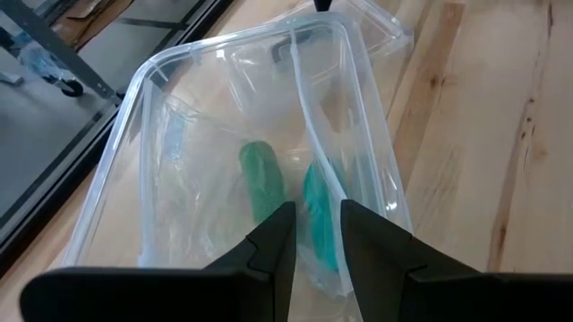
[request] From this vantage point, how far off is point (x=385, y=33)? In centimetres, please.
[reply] 43 cm
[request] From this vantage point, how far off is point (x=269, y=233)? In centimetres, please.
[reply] 8 cm
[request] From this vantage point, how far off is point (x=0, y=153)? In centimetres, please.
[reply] 212 cm
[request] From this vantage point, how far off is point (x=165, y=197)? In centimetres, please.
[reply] 35 cm
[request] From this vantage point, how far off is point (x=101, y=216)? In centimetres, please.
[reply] 37 cm
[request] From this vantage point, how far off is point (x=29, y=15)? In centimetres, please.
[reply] 136 cm
